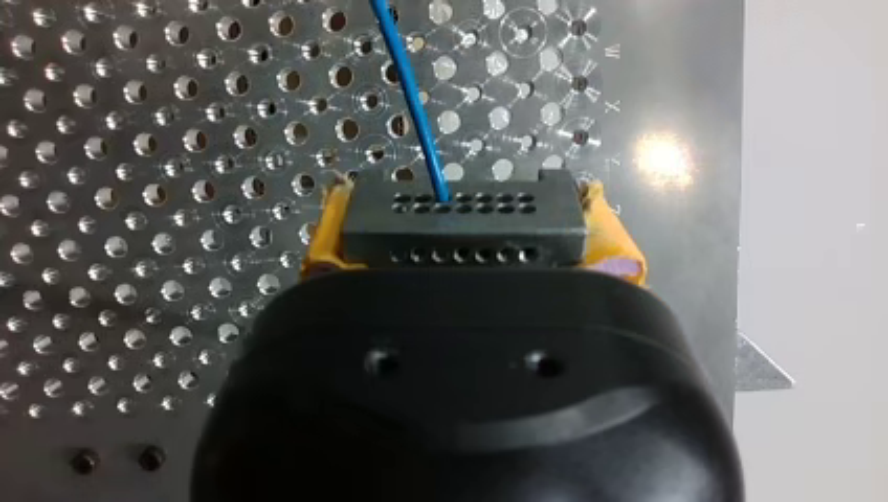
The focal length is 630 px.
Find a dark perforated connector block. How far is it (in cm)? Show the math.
Pixel: (509, 222)
Opposite edges: (346, 220), (582, 218)
Size in the image = sqrt((582 - 346)^2 + (220 - 218)^2) = 236 px
Physical size ≈ 4.6 cm
Depth = focal length * physical size / size in the image = 630 * 4.6 / 236 = 12.3 cm
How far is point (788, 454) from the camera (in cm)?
29.3
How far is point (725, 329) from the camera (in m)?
0.260
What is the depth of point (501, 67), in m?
0.239
